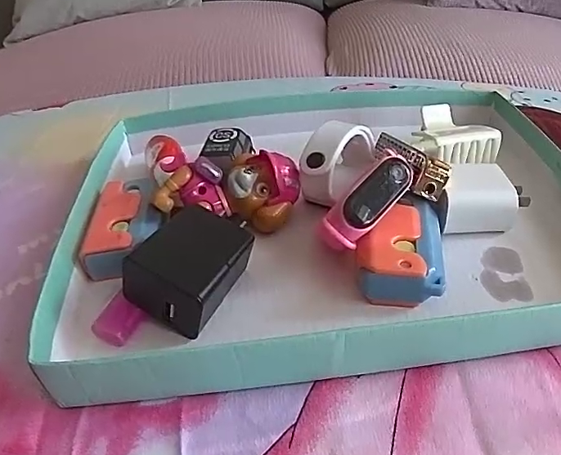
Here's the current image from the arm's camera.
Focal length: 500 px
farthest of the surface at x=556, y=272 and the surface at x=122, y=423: The surface at x=556, y=272.
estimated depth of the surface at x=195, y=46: 642 mm.
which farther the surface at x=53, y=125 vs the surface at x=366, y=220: The surface at x=53, y=125.
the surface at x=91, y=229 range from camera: 264 mm.
